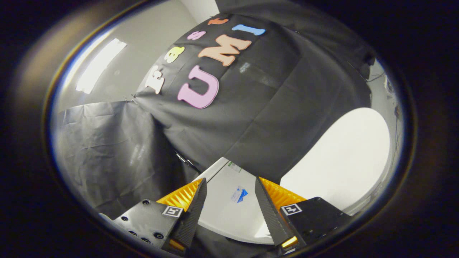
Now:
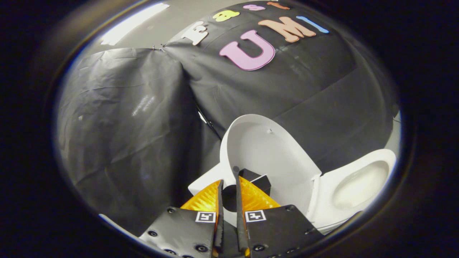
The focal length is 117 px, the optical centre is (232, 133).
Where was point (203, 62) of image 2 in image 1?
[168, 109]
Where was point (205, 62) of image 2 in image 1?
[170, 108]
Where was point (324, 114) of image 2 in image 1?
[282, 122]
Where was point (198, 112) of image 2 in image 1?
[176, 154]
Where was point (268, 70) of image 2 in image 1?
[218, 101]
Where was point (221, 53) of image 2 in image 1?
[178, 97]
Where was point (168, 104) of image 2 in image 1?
[149, 152]
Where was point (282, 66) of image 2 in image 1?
[228, 93]
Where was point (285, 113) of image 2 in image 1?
[245, 135]
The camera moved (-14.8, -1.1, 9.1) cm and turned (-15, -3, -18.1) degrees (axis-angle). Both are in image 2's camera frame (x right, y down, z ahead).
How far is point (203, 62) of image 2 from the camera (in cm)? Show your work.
In image 1: (168, 109)
Lens distortion: too large to triangulate
Depth ~ 64.0 cm
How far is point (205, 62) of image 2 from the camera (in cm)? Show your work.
In image 1: (170, 108)
Lens distortion: too large to triangulate
Depth ~ 63.3 cm
